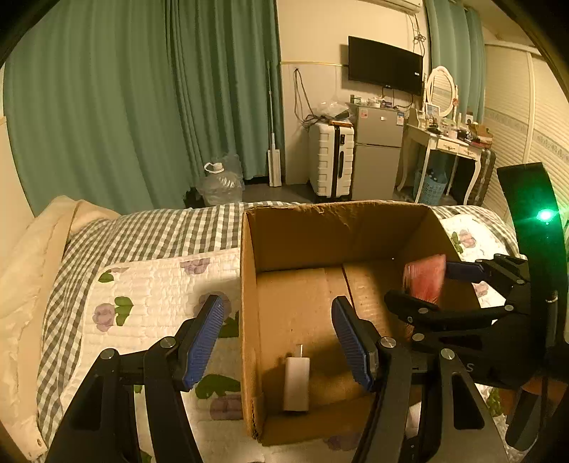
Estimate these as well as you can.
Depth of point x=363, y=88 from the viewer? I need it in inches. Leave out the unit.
55.1

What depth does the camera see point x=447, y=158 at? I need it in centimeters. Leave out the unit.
158.1

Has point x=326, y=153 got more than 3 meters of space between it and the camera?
No.

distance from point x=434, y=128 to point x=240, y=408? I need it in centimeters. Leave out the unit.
199.8

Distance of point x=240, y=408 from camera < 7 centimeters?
No.

